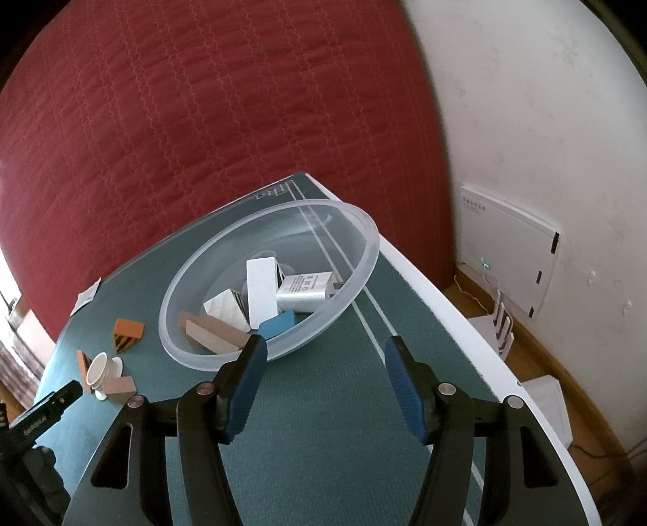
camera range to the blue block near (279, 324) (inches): 6.8
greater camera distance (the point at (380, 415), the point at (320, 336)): point at (320, 336)
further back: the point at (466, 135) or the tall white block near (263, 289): point at (466, 135)
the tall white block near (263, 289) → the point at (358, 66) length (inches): 26.0
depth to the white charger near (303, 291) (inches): 7.3
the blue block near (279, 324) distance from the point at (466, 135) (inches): 30.7
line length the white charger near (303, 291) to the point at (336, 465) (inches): 4.8
